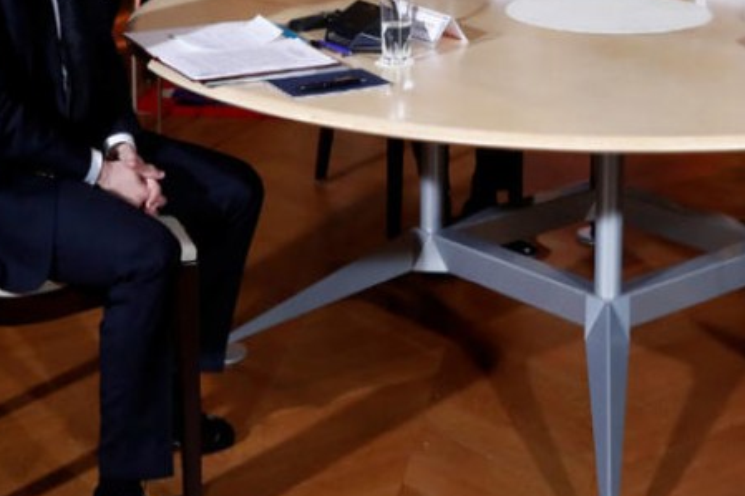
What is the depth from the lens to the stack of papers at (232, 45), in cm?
305.9
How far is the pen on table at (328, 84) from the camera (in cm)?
288.1
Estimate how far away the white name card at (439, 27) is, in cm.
319.9
